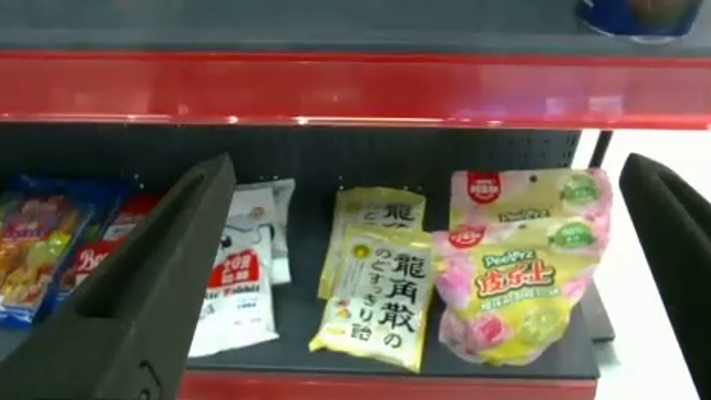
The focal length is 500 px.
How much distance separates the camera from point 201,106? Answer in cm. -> 29.1
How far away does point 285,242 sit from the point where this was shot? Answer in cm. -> 70.3
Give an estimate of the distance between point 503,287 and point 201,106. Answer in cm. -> 35.9
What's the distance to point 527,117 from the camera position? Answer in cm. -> 27.5
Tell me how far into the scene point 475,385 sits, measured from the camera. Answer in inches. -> 23.1
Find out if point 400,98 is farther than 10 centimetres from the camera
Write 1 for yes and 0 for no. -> 1
